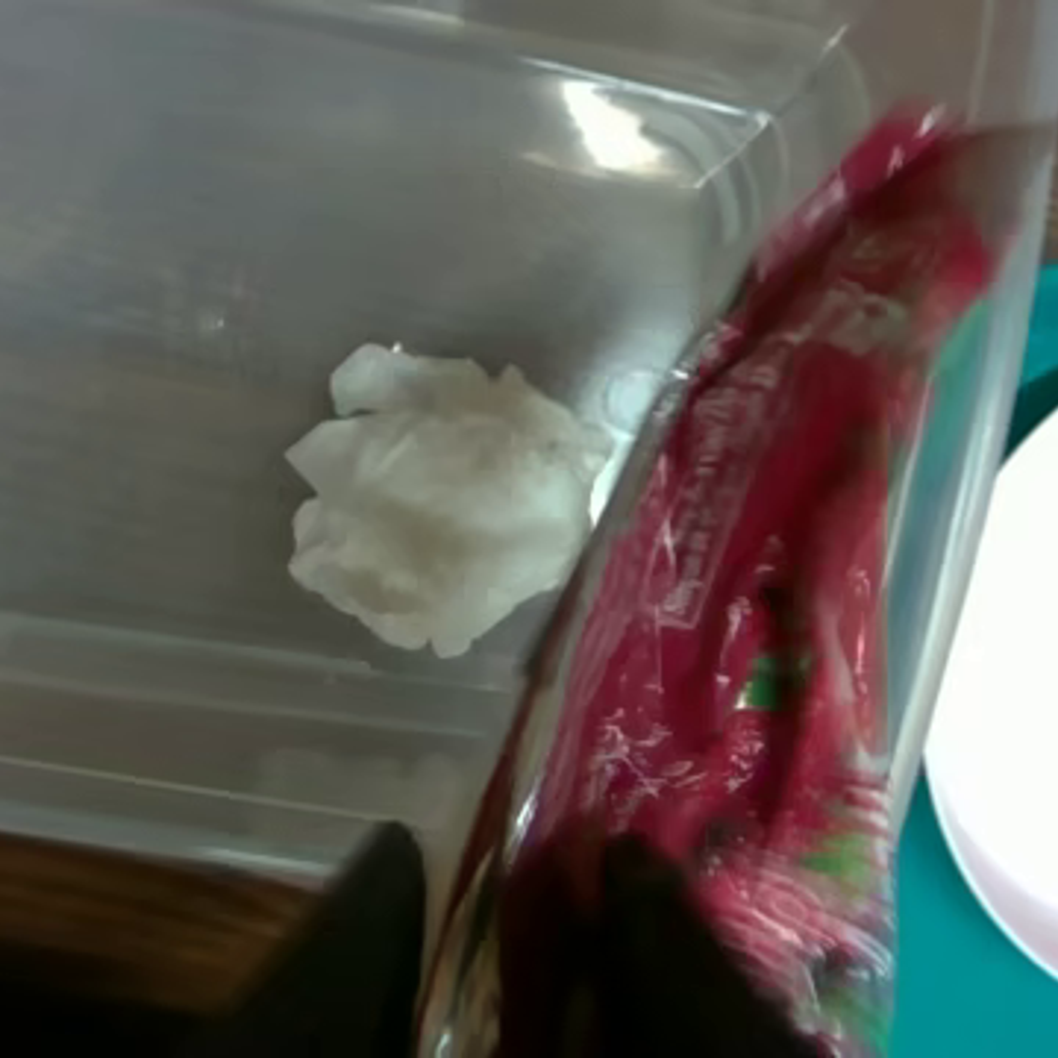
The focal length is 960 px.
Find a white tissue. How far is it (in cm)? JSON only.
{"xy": [442, 524], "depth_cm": 21.5}
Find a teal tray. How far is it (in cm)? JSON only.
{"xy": [985, 1003], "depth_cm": 27.1}
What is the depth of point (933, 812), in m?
0.265
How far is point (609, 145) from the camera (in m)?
0.249
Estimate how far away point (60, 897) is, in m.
0.255
